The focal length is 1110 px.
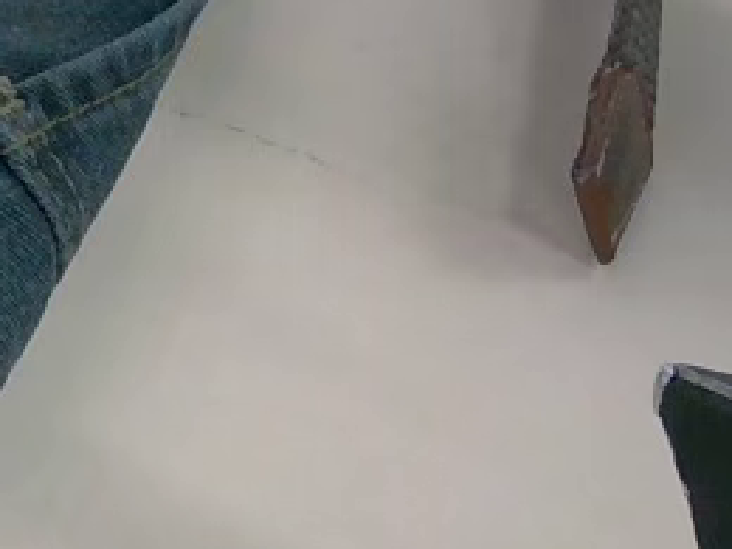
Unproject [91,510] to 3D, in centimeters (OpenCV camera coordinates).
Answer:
(-4.1, 3.6, 16.4)

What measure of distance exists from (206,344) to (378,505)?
3.9 cm

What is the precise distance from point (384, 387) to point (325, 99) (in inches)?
2.73

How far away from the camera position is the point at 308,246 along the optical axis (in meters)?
0.210

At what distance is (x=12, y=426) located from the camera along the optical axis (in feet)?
0.549

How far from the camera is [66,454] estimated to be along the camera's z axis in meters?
0.168

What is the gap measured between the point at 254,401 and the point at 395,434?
2.5cm

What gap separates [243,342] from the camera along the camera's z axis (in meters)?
0.192

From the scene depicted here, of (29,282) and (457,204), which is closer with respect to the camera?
(29,282)

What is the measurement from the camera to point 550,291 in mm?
222

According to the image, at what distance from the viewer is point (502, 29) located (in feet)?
0.873

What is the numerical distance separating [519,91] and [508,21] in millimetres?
23

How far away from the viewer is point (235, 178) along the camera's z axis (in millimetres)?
214

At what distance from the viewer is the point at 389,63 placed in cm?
24.8

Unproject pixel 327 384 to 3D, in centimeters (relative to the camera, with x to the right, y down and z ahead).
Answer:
(-0.7, 1.9, 19.2)

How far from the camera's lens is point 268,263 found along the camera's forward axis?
0.670 ft

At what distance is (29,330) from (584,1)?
17.2 cm

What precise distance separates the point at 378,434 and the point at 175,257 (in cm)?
4.8

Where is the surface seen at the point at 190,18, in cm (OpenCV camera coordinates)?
(-3.4, -4.9, 21.5)
